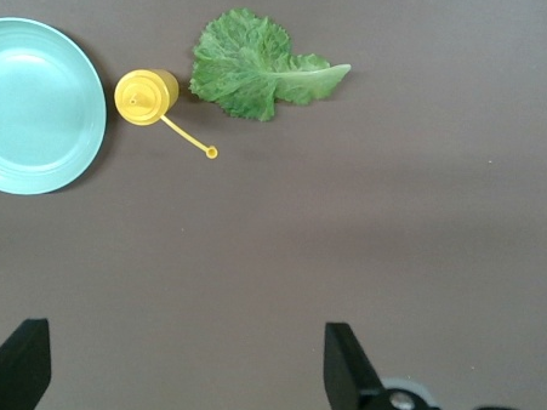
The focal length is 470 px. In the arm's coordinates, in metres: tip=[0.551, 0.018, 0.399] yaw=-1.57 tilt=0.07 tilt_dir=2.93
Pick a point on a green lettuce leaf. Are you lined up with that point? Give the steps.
Green lettuce leaf: pixel (245, 68)
Going straight down, the gripper lands at: (215, 149)
Gap right in the image ≈ 0.035 m
Gap up in the image ≈ 0.094 m
Image right, in the arm's axes = (cos(yaw), sin(yaw)) = (cos(-1.57), sin(-1.57)) = (0.001, -1.000)
Image up, in the arm's axes = (-sin(yaw), cos(yaw)) = (1.000, 0.001)
Move = gap right × image right + gap up × image up = 0.035 × (0.001, -1.000) + 0.094 × (1.000, 0.001) = (0.094, -0.035) m
Target = tip + move = (0.551, 0.018) + (0.094, -0.035) = (0.645, -0.017) m
Distance to move = √(0.094² + (-0.035)²) = 0.100 m
Lined up (within 0.02 m)? 0.100 ≥ 0.02, so no
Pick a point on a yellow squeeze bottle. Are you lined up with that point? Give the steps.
Yellow squeeze bottle: pixel (144, 92)
Going straight down, the gripper lands at: (215, 149)
Gap right in the image ≈ -0.056 m
Gap up in the image ≈ 0.074 m
Image right, in the arm's axes = (cos(yaw), sin(yaw)) = (cos(-1.57), sin(-1.57)) = (0.001, -1.000)
Image up, in the arm's axes = (-sin(yaw), cos(yaw)) = (1.000, 0.001)
Move = gap right × image right + gap up × image up = -0.056 × (0.001, -1.000) + 0.074 × (1.000, 0.001) = (0.074, 0.056) m
Target = tip + move = (0.551, 0.018) + (0.074, 0.056) = (0.625, 0.074) m
Distance to move = √(0.074² + 0.056²) = 0.093 m
Lined up (within 0.02 m)? 0.093 ≥ 0.02, so no
